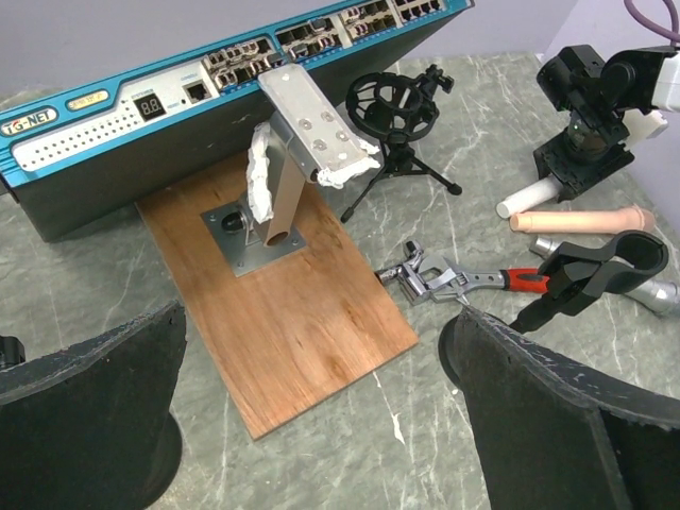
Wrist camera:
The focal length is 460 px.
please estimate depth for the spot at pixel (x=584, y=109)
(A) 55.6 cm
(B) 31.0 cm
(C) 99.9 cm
A
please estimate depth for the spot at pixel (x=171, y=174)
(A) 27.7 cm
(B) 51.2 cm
B
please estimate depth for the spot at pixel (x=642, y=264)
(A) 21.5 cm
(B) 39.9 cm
B
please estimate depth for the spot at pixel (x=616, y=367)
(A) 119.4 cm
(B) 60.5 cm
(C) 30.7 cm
B
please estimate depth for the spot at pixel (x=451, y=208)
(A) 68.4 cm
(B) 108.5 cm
A
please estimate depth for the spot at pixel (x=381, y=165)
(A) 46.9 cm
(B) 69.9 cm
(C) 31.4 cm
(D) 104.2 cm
B
